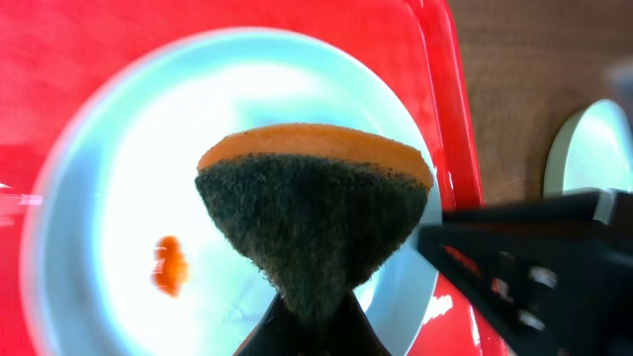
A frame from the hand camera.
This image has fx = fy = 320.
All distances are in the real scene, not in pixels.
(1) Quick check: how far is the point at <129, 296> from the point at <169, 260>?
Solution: ~0.020 metres
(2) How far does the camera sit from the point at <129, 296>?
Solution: ~0.128 metres
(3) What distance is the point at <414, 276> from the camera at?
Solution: ~0.188 metres
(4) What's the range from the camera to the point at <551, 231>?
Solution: ~0.121 metres
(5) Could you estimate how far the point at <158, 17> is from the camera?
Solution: ~0.140 metres
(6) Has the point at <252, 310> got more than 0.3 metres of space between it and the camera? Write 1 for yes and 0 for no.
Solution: 0
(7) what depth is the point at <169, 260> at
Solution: ~0.136 metres
